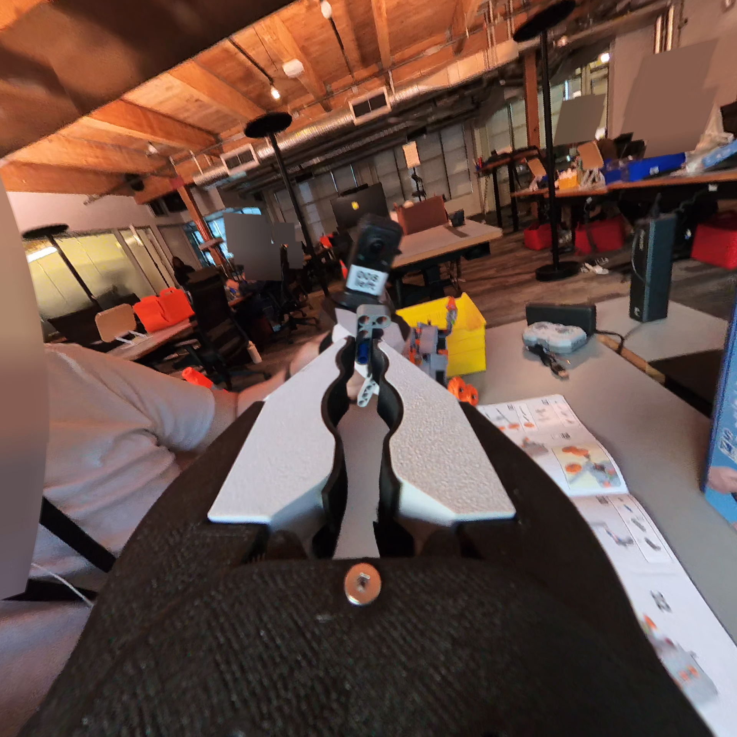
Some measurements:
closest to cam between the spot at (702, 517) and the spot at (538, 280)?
the spot at (702, 517)
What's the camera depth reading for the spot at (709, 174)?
approx. 1.59 m
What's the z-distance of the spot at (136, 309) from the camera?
approx. 2.87 m
